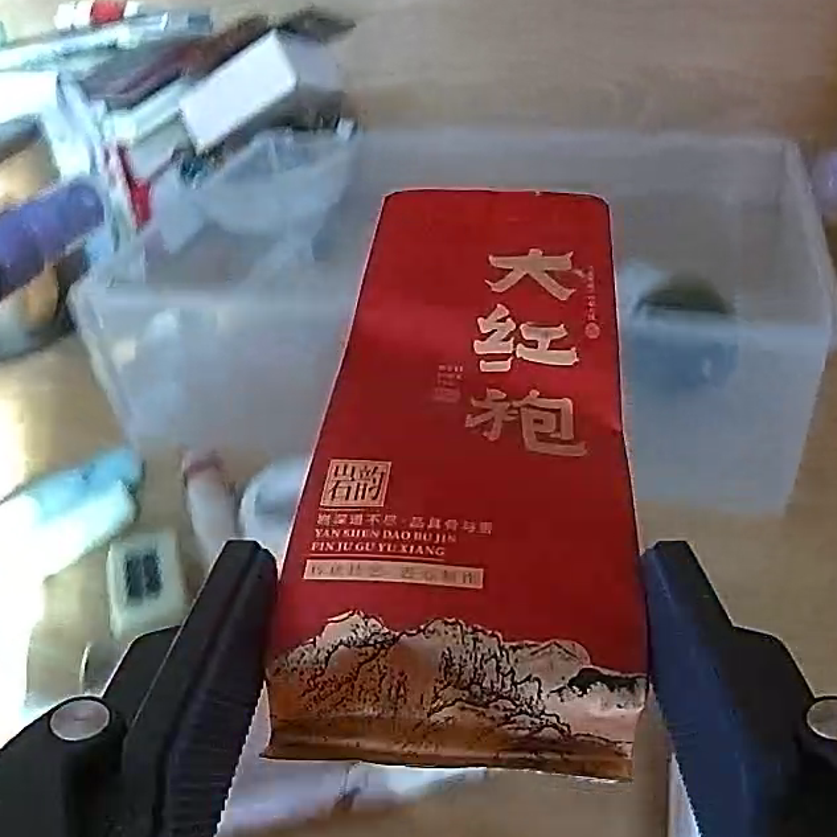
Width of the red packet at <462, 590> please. 5.2 centimetres
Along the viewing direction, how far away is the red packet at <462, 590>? 11.5 centimetres
